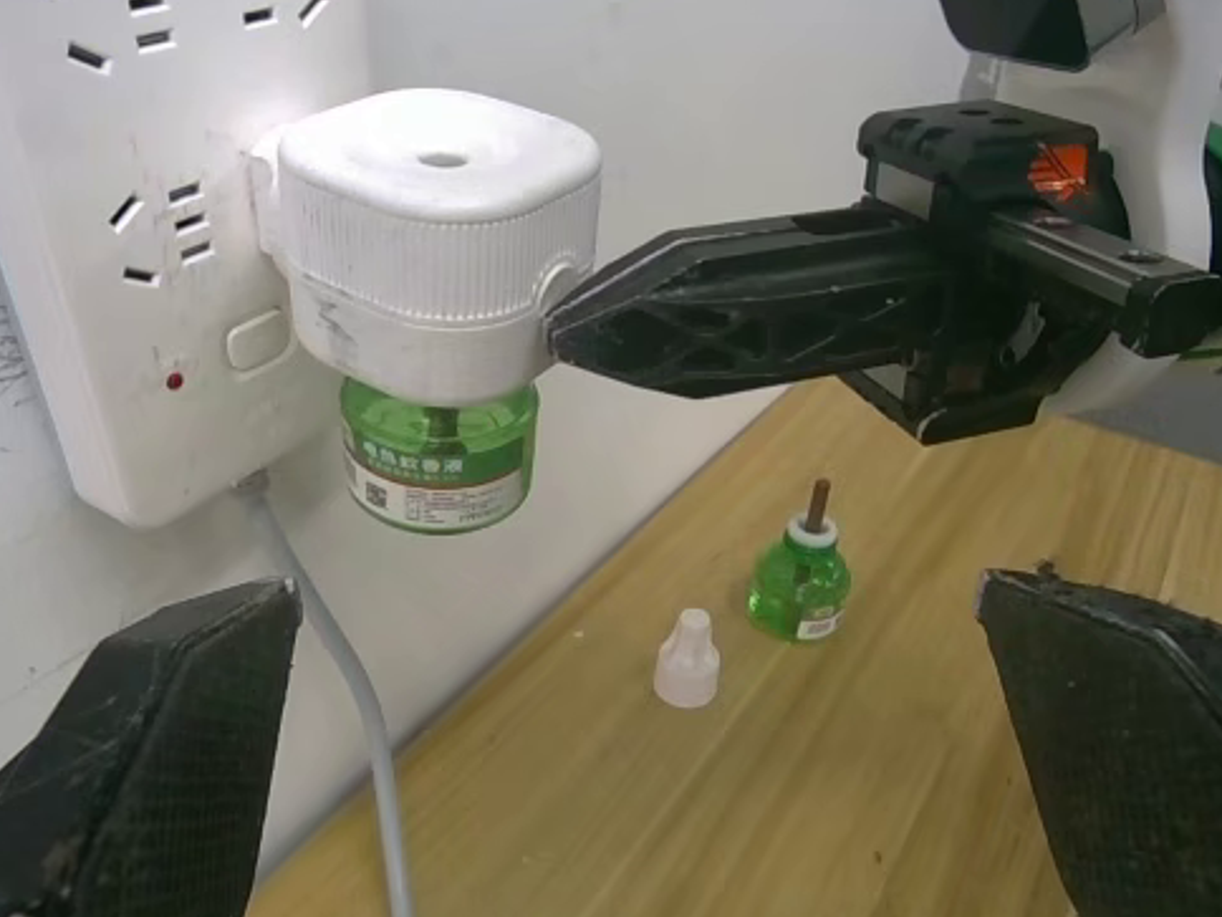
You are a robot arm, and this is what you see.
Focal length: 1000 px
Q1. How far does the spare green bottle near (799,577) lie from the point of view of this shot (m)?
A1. It's 0.437 metres away.

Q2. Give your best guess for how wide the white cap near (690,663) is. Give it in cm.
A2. I'd put it at 2.6 centimetres.

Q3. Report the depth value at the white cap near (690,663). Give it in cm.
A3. Close to 40.7 centimetres.

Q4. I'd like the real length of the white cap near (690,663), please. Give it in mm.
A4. 42 millimetres, roughly.

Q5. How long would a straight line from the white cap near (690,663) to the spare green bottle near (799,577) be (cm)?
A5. My estimate is 6.9 centimetres.

